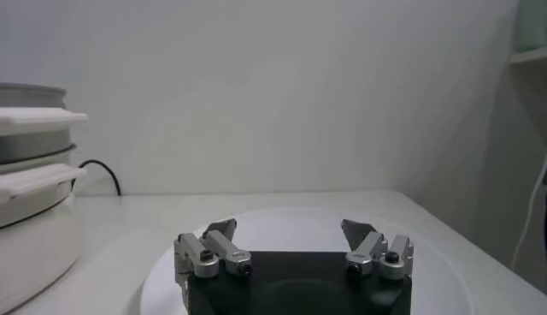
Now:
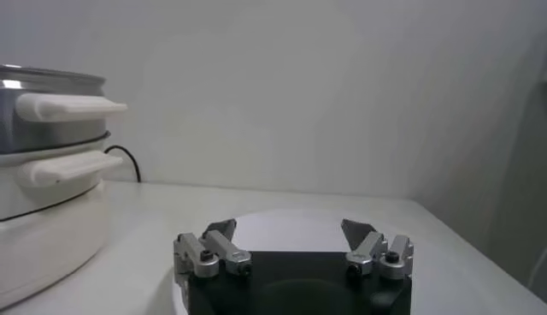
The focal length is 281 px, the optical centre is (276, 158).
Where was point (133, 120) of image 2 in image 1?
[108, 132]
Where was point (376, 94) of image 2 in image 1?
[350, 89]
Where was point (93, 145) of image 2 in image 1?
[56, 159]
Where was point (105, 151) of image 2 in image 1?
[79, 166]
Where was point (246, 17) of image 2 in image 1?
[214, 21]
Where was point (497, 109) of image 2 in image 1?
[469, 95]
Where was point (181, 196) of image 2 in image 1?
[162, 206]
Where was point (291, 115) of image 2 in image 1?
[267, 116]
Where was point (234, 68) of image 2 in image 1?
[207, 72]
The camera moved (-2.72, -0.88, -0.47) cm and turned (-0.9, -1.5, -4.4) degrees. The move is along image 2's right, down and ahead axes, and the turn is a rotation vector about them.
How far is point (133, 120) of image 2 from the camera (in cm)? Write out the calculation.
Same point in image 1: (108, 132)
Lens distortion: small
Without the rotation = (108, 132) rotated by (0.9, 1.5, 4.4) degrees = (120, 116)
Parallax in x = 120 − 133 = -13 px
Pixels from centre = 120 − 276 = -156 px
Depth = (focal length × move right − pixels from centre × move ahead) / parallax = (281 × (-2.72) − (-156) × (-0.47)) / (-13) = (-764.32 − 73.32) / (-13) = -837.64 / (-13) = 64.4 cm
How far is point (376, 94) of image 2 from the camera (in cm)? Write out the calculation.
Same point in image 1: (350, 89)
Lens distortion: small
Without the rotation = (350, 89) rotated by (0.9, 1.5, 4.4) degrees = (364, 90)
Parallax in x = 364 − 376 = -12 px
Pixels from centre = 364 − 276 = 88 px
Depth = (focal length × move right − pixels from centre × move ahead) / parallax = (281 × (-2.72) − 88 × (-0.47)) / (-12) = (-764.32 − (-41.36)) / (-12) = -722.96 / (-12) = 60.2 cm
